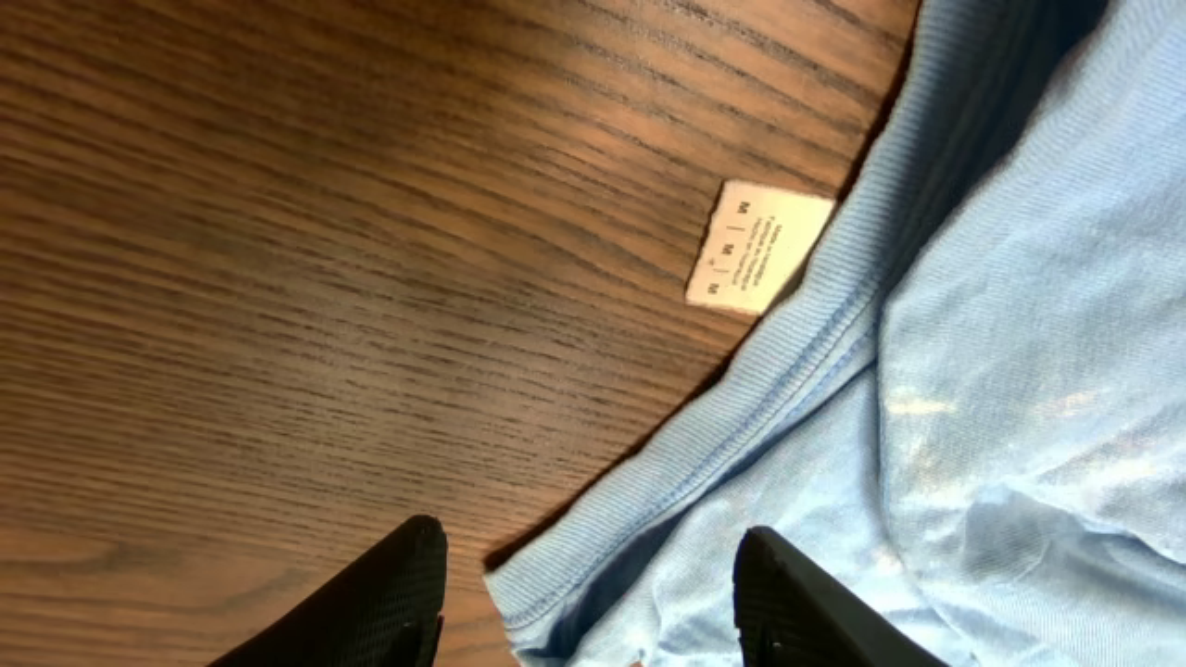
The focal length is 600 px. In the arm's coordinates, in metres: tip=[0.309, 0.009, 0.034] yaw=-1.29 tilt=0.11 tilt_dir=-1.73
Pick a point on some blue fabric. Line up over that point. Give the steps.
Blue fabric: pixel (936, 425)
Spot straight below the gripper: (570, 391)
Offset right in the image ≈ 0.091 m
Offset up in the image ≈ -0.016 m
Image right, in the arm's axes = (cos(yaw), sin(yaw)) = (cos(-1.29), sin(-1.29)) = (0.277, -0.961)
Image up, in the arm's axes = (-sin(yaw), cos(yaw)) = (0.961, 0.277)
Move = offset right * image right + offset up * image up = 0.091 * (0.277, -0.961) + (-0.016) * (0.961, 0.277) = (0.010, -0.092) m
Goal = tip + move = (0.309, 0.009) + (0.010, -0.092) = (0.319, -0.083) m
Distance to move = sqrt(0.010^2 + (-0.092)^2) = 0.093 m
Already lined up (within 0.02 m)? 0.093 >= 0.02, so no
